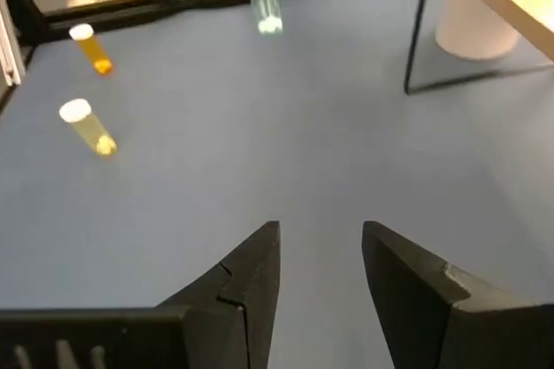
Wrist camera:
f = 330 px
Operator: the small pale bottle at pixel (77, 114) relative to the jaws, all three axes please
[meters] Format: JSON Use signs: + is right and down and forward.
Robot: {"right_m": -0.225, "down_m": -0.004, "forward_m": 0.229}
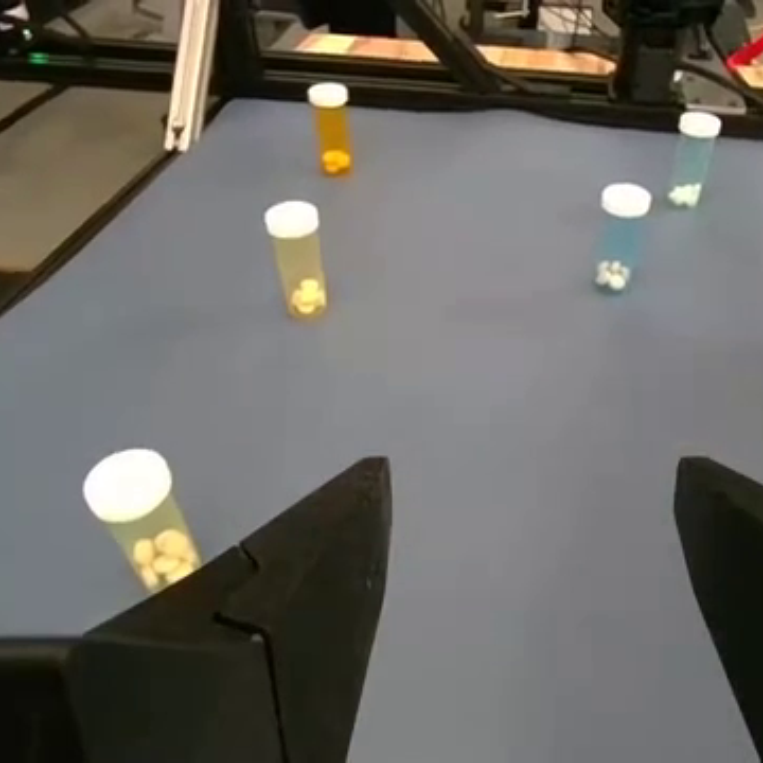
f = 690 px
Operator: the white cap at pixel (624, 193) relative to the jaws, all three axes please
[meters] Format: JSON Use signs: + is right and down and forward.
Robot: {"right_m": 0.067, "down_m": -0.016, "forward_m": 0.303}
